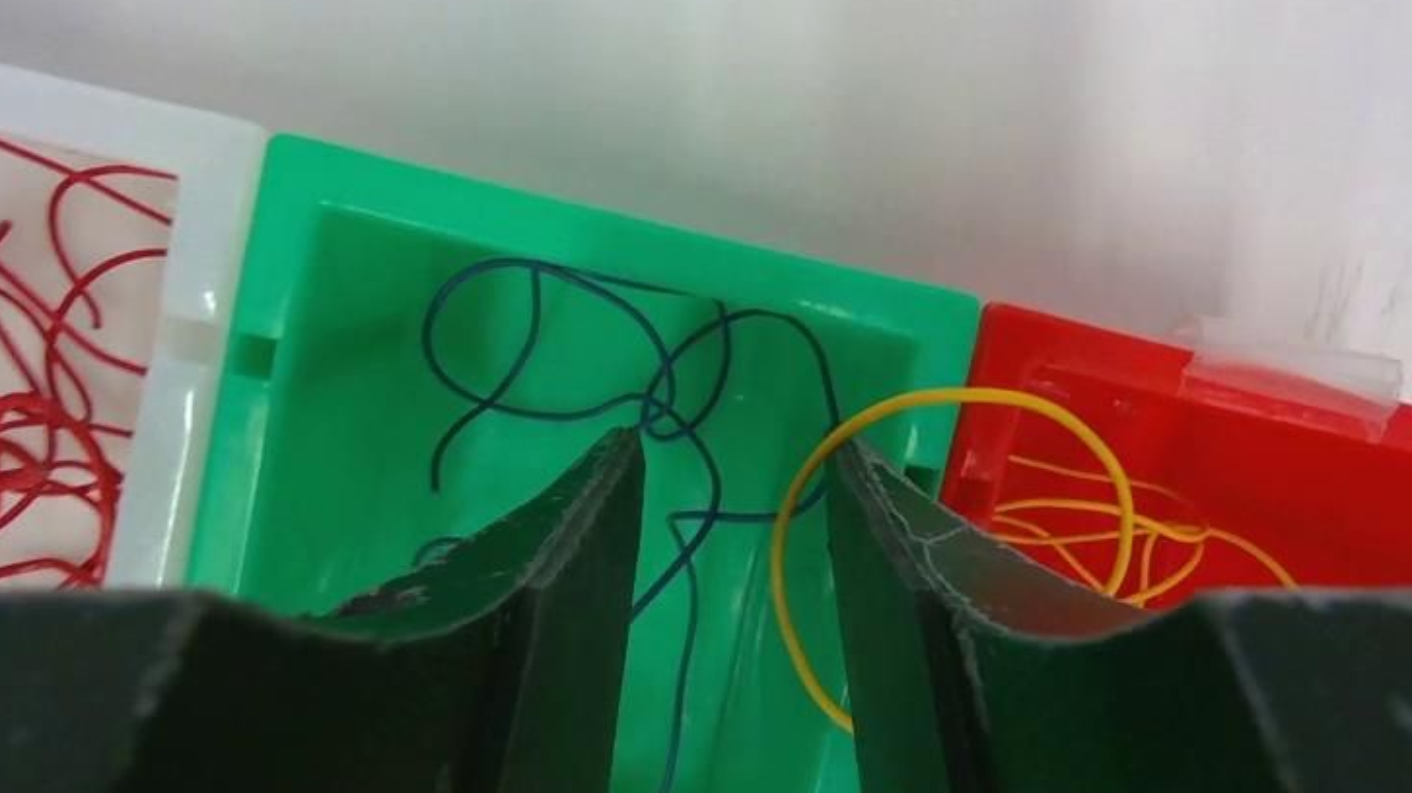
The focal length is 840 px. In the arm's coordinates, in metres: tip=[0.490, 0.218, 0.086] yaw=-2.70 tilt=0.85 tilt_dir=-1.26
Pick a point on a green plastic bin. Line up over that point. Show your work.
Green plastic bin: at (321, 508)
Where the gripper would land: (693, 400)
Error right in the picture ≈ -0.077 m
Error up in the picture ≈ -0.016 m
Picture right, in the arm's axes = (cos(yaw), sin(yaw)) = (cos(-2.70), sin(-2.70)) = (-0.904, -0.427)
Picture up, in the arm's axes = (-sin(yaw), cos(yaw)) = (0.427, -0.904)
Move = error right × picture right + error up × picture up = -0.077 × (-0.904, -0.427) + (-0.016) × (0.427, -0.904) = (0.063, 0.047) m
New position = tip + move = (0.490, 0.218) + (0.063, 0.047) = (0.553, 0.265) m
Length of the move = √(0.063² + 0.047²) = 0.079 m
Lined up before the move (within 0.02 m)? 0.079 ≥ 0.02, so no
